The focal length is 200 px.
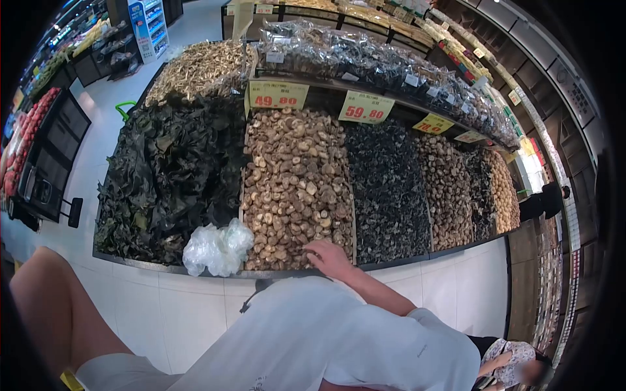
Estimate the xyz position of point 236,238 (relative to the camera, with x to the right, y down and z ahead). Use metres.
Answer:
(-0.204, 0.115, 0.567)

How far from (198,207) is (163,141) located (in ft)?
0.802

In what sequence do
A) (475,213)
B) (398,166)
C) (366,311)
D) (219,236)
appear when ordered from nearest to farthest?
(366,311)
(219,236)
(398,166)
(475,213)

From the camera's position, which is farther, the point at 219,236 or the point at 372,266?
the point at 372,266

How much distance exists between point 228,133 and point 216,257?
467 mm

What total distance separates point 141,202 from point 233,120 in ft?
1.610

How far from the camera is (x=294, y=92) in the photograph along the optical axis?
0.665 metres

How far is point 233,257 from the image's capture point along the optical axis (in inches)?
21.99

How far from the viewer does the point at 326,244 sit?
0.540 m

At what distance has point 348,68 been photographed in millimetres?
593

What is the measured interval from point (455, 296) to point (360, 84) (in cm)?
226.0

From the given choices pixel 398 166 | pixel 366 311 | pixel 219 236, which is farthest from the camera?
pixel 398 166

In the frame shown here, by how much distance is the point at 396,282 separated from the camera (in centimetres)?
161.2

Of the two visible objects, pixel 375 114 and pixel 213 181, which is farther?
pixel 375 114

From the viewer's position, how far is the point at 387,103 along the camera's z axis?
70.0 cm

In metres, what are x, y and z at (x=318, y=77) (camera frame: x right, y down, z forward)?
(0.048, -0.442, 0.625)

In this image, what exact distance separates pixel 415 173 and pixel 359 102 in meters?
0.353

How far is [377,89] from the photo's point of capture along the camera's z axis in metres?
0.656

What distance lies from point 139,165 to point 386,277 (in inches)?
73.08

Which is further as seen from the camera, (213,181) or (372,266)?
(372,266)

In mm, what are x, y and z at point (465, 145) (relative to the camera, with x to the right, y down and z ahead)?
(1174, -401, 1066)

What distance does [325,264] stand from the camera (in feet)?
1.714

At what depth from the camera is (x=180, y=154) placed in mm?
542
